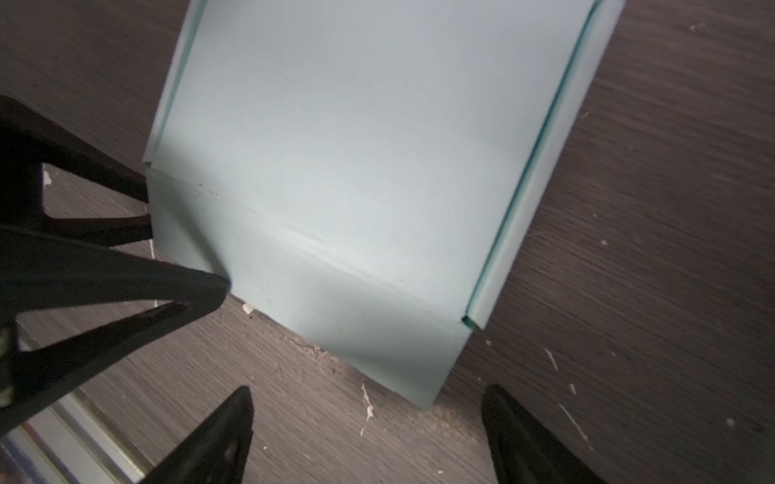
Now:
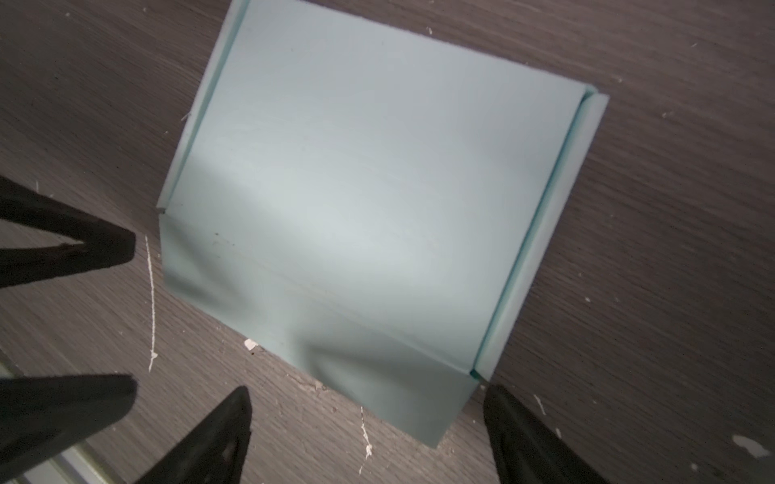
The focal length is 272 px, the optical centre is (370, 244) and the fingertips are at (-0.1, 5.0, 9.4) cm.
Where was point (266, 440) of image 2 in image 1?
[267, 403]
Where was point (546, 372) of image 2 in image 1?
[558, 323]
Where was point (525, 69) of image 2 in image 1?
out of view
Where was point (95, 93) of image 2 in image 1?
[92, 67]
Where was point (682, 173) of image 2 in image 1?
[715, 92]
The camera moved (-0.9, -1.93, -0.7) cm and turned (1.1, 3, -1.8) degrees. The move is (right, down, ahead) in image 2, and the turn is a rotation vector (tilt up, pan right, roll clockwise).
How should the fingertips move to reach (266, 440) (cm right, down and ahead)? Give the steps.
In image 1: (267, 403)
Lens distortion: small, but non-square pixels can throw off triangulation
Estimated depth ≈ 15.1 cm
Right of the camera ≈ -5.7 cm
Down from the camera ≈ 10.2 cm
From the fingertips = (right, down, depth) − fingertips = (-5.7, 10.2, 15.1) − (-0.1, 5.0, 9.4) = (-5.6, 5.2, 5.7) cm
Between the fingers? no
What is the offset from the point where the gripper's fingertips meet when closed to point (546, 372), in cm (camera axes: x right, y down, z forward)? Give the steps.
In image 1: (558, 323)
Lens distortion: small, but non-square pixels can throw off triangulation
Estimated depth ≈ 12.6 cm
Right of the camera ≈ 8.3 cm
Down from the camera ≈ 5.6 cm
From the fingertips = (right, down, depth) − fingertips = (8.3, 5.6, 12.6) − (-0.1, 5.0, 9.4) = (8.4, 0.6, 3.2) cm
Between the fingers? no
